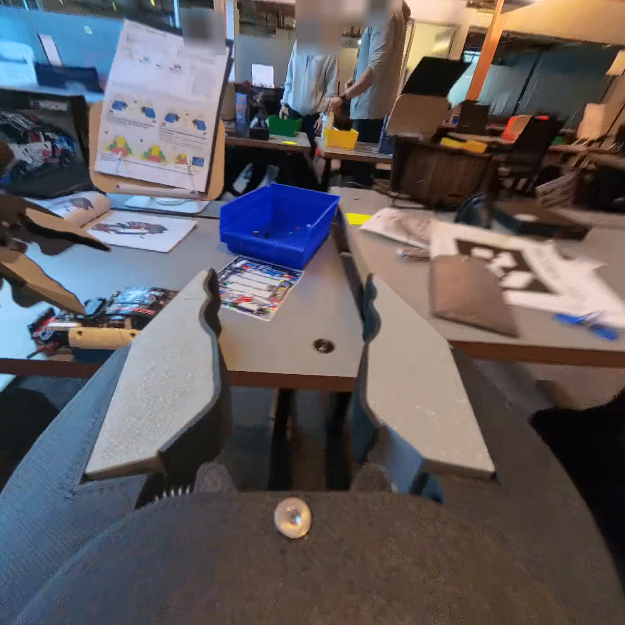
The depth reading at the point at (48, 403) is 503 millimeters.
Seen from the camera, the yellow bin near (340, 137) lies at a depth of 2075 millimeters.
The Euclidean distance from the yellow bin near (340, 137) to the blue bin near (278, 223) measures 1521 millimeters.
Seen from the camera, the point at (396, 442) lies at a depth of 68 millimeters.
